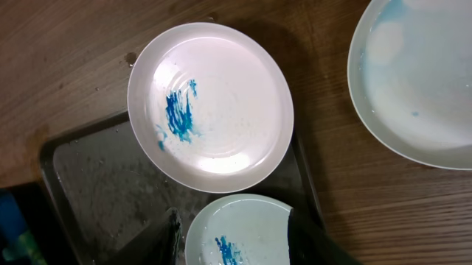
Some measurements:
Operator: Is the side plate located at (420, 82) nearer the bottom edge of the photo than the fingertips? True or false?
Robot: False.
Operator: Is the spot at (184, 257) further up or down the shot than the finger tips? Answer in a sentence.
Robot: The spot at (184, 257) is further down in the shot.
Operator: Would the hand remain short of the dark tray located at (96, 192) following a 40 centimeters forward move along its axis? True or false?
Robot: False.
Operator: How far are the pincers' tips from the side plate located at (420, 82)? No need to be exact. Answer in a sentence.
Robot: From the fingertips, the distance to the side plate located at (420, 82) comes to 22 centimeters.
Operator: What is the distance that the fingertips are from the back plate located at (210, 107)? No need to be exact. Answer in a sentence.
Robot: Distance from the claw tips to the back plate located at (210, 107) is estimated at 18 centimeters.
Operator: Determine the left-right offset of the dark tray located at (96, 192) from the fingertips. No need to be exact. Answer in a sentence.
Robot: To line the gripper up with the dark tray located at (96, 192), it needs to move 22 centimeters left.
